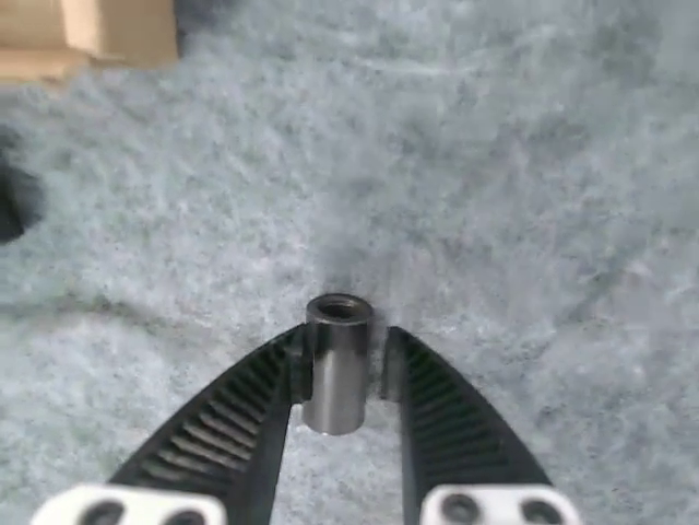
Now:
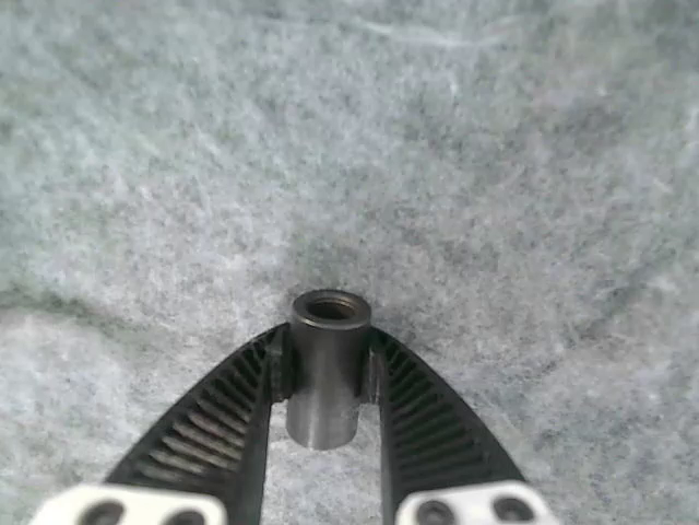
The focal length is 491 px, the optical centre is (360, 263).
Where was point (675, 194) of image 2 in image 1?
[638, 189]
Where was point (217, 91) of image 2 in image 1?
[243, 118]
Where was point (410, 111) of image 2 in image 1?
[405, 129]
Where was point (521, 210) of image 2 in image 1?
[507, 209]
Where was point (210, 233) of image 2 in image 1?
[239, 239]
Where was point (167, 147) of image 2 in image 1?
[202, 167]
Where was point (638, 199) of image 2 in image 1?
[608, 195]
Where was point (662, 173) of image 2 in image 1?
[625, 172]
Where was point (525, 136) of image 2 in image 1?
[504, 145]
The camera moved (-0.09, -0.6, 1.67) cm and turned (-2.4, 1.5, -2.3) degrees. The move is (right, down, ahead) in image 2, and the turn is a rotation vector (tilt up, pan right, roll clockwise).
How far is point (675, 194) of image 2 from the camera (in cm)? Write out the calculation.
In image 1: (638, 189)
Lens distortion: small
Without the rotation = (638, 189) rotated by (2.4, -1.5, 2.3) degrees = (626, 180)
Parallax in x = 626 − 675 = -49 px
Pixels from centre = 626 − 360 = 266 px
Depth = (focal length × move right − pixels from centre × move ahead) / parallax = (491 × (-0.09) − 266 × 1.67) / (-49) = (-44.19 − 444.22) / (-49) = -488.41 / (-49) = 10.0 cm
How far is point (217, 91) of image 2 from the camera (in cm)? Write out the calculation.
In image 1: (243, 118)
Lens distortion: small
Without the rotation = (243, 118) rotated by (2.4, -1.5, 2.3) degrees = (234, 89)
Parallax in x = 234 − 217 = 17 px
Pixels from centre = 234 − 360 = -126 px
Depth = (focal length × move right − pixels from centre × move ahead) / parallax = (491 × (-0.09) − (-126) × 1.67) / 17 = (-44.19 − (-210.42)) / 17 = 166.23 / 17 = 9.8 cm
